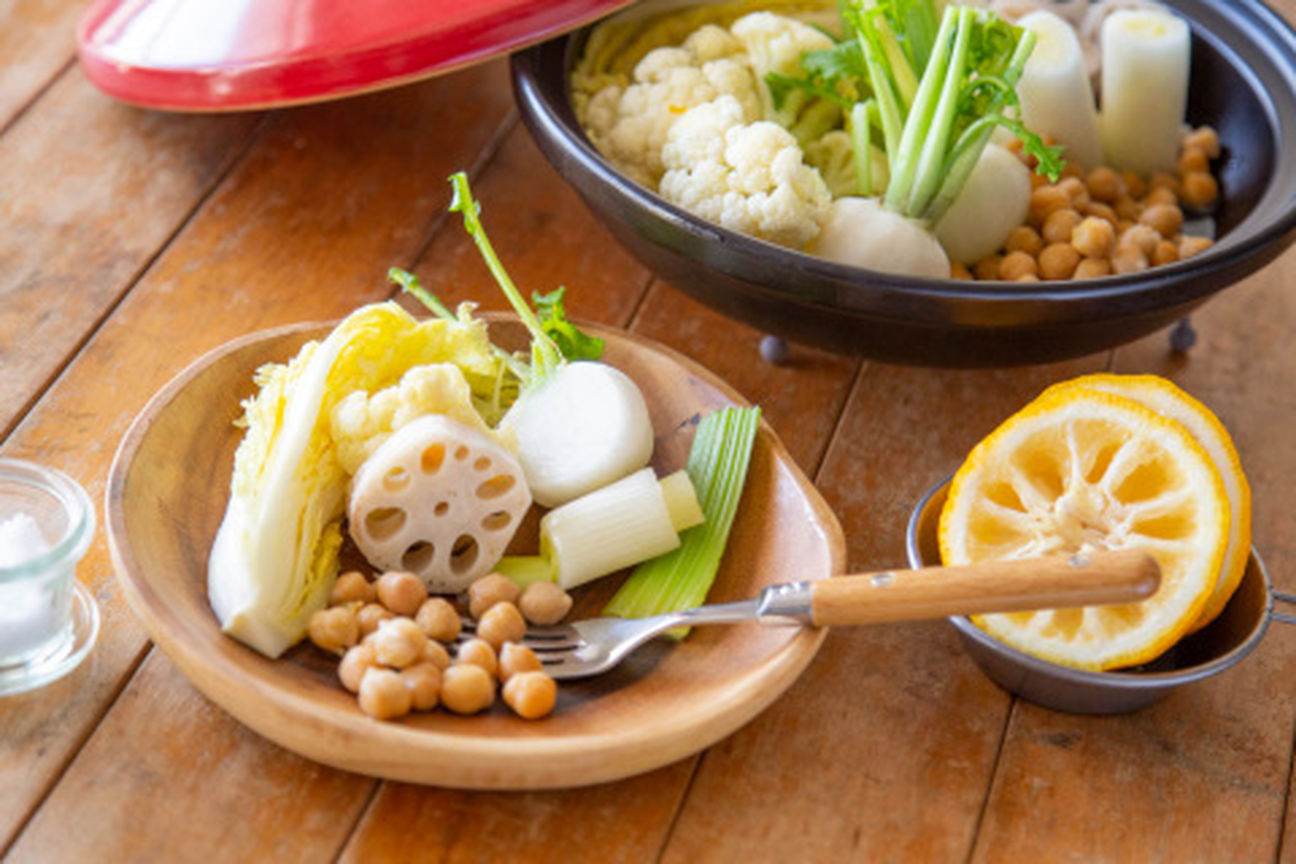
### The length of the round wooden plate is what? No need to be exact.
20 cm.

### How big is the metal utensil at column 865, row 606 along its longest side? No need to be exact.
19 cm.

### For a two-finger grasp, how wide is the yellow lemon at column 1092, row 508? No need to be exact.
8 cm.

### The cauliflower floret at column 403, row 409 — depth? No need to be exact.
70 cm.

